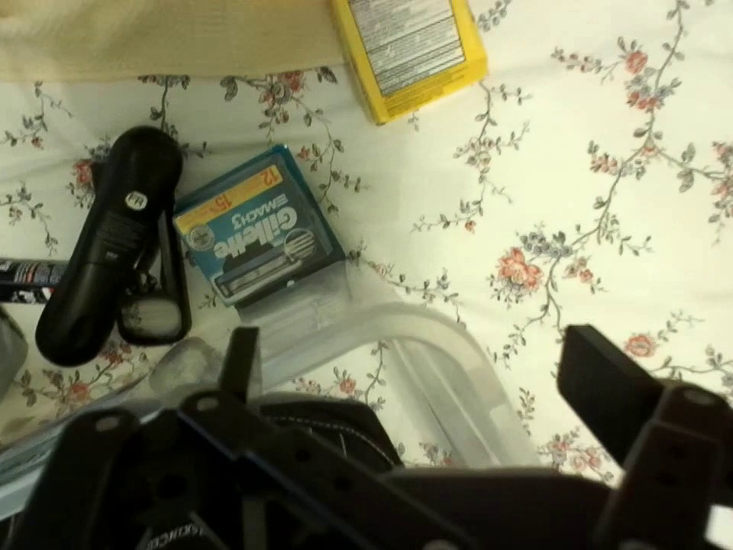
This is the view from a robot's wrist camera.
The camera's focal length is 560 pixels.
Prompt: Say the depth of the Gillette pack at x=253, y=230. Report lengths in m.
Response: roughly 0.413 metres

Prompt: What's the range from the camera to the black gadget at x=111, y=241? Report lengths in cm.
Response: roughly 41.0 centimetres

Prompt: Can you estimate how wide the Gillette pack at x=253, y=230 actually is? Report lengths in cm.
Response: roughly 10.5 centimetres

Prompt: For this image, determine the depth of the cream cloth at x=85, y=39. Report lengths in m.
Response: roughly 0.388 metres

